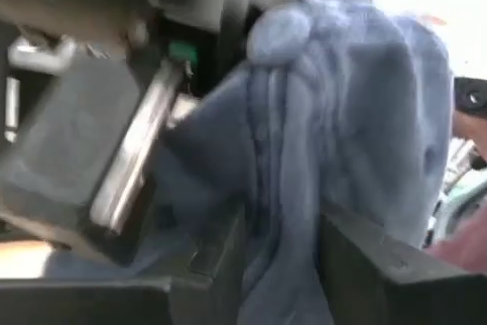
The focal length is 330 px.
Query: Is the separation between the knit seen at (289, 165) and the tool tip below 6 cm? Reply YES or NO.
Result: YES
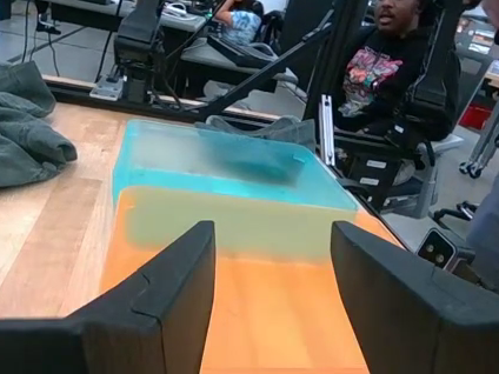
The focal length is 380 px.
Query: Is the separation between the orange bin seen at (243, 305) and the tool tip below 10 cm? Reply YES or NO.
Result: NO
